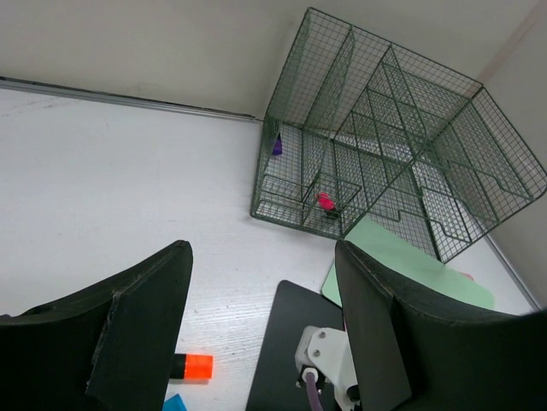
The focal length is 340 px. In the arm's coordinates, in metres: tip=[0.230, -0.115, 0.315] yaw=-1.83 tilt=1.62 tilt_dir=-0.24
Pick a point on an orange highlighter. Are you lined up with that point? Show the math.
Orange highlighter: pixel (194, 367)
Spot straight below the gripper: (180, 403)
Error right in the picture ≈ 0.008 m
Error up in the picture ≈ 0.034 m
Picture right, in the arm's axes = (cos(yaw), sin(yaw)) = (cos(-1.83), sin(-1.83)) = (-0.256, -0.967)
Picture up, in the arm's axes = (-sin(yaw), cos(yaw)) = (0.967, -0.256)
Move = error right × picture right + error up × picture up = 0.008 × (-0.256, -0.967) + 0.034 × (0.967, -0.256) = (0.031, -0.016) m
New position = tip + move = (0.230, -0.115) + (0.031, -0.016) = (0.261, -0.131) m
Length of the move = √(0.031² + (-0.016)²) = 0.035 m
Lined up (within 0.02 m)? 0.035 ≥ 0.02, so no
